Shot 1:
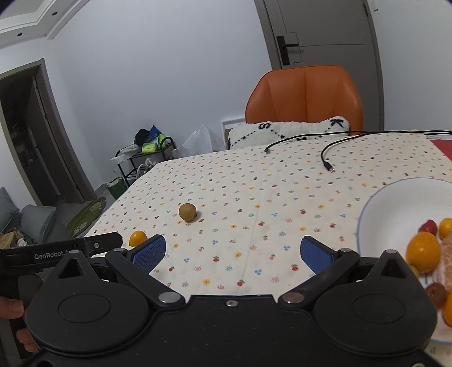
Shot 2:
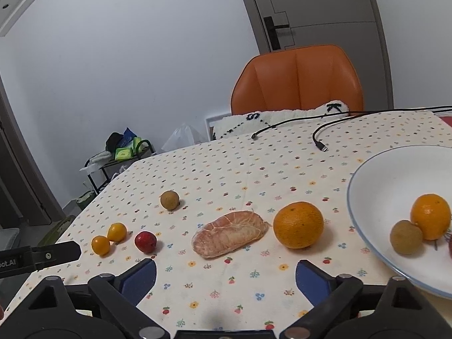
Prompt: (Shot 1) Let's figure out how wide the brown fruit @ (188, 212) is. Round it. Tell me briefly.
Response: 3 cm wide.

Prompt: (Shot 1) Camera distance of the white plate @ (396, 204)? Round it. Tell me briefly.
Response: Looks like 19 cm.

